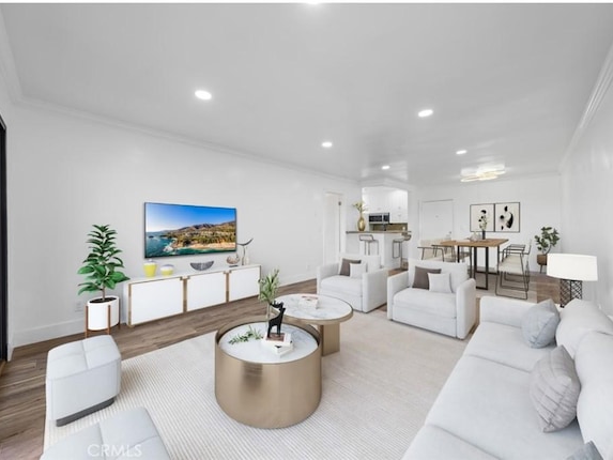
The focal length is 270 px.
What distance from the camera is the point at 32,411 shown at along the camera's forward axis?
6.39 feet

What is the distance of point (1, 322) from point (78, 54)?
2.53m

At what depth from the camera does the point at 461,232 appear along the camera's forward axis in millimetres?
8425

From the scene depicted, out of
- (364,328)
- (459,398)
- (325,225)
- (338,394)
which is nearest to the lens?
(459,398)

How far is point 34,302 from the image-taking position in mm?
2989

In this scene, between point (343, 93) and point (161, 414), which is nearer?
point (161, 414)

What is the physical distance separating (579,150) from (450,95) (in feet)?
9.03

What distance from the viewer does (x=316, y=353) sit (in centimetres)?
193

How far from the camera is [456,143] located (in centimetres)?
437

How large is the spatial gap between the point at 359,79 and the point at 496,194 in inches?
287

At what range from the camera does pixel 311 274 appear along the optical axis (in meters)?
6.42

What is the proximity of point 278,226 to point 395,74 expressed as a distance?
12.3 feet

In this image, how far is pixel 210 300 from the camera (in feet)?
13.7

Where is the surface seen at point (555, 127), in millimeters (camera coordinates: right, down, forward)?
(3393, -1391, 3721)

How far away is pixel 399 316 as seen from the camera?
354 cm

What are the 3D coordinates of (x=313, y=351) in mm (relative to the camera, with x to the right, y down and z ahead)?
(52, 860, 1931)

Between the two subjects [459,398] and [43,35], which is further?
[43,35]

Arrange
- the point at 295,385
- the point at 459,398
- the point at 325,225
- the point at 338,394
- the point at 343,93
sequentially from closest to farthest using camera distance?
1. the point at 459,398
2. the point at 295,385
3. the point at 338,394
4. the point at 343,93
5. the point at 325,225

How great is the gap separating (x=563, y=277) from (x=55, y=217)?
5.19 meters

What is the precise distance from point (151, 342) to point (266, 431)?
6.46ft

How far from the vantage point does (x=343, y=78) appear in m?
2.45

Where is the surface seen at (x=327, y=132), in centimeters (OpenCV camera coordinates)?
(30, -138, 385)
